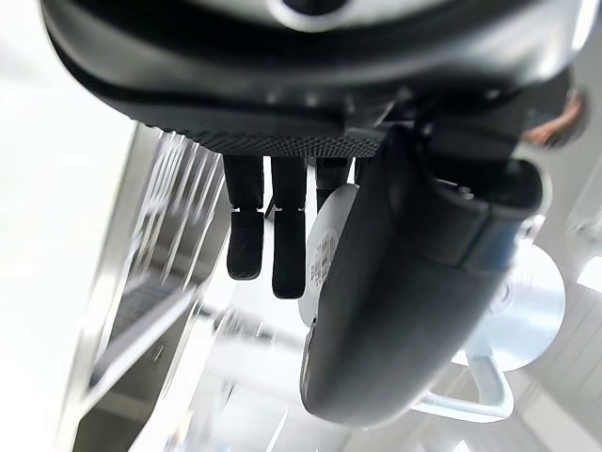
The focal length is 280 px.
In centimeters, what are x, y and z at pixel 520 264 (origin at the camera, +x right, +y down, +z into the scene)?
(8.5, 0.9, 11.6)

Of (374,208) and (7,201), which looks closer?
(374,208)

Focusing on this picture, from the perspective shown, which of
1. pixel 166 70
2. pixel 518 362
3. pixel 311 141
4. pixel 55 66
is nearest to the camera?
pixel 166 70

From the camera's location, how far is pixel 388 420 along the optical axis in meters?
0.08

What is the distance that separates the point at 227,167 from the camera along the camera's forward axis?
4.94 inches

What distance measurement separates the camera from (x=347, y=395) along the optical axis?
0.241 feet

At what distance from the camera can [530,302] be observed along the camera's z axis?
122 millimetres

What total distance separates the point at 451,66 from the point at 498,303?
11.2cm

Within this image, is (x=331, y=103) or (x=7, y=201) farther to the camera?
(x=7, y=201)

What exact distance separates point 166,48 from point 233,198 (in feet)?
0.31

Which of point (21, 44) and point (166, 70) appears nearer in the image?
point (166, 70)

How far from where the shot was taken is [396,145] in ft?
0.17

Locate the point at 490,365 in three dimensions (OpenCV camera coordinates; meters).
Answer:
(0.077, 0.054, 0.124)

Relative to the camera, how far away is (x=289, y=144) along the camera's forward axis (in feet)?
0.25

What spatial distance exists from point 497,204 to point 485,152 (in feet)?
0.03

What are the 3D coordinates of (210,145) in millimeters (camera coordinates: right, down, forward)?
(-31, -28, 82)

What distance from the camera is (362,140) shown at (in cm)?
6.9

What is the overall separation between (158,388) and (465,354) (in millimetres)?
622

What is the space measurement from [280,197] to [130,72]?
0.09 meters

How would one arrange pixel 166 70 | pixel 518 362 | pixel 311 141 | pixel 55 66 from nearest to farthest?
pixel 166 70, pixel 311 141, pixel 55 66, pixel 518 362

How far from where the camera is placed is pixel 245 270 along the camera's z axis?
0.440 feet

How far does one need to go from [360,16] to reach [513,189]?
0.04 m

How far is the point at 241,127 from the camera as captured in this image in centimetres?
5.6
